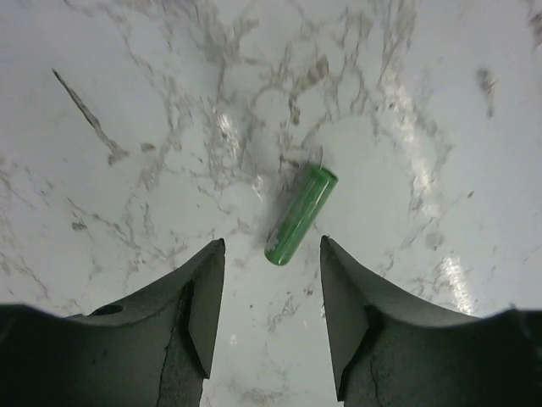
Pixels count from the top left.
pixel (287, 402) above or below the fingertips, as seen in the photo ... Below.
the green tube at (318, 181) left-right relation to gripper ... Right.
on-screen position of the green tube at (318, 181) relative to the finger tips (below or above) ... Above.
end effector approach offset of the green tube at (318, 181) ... 2.1 inches.
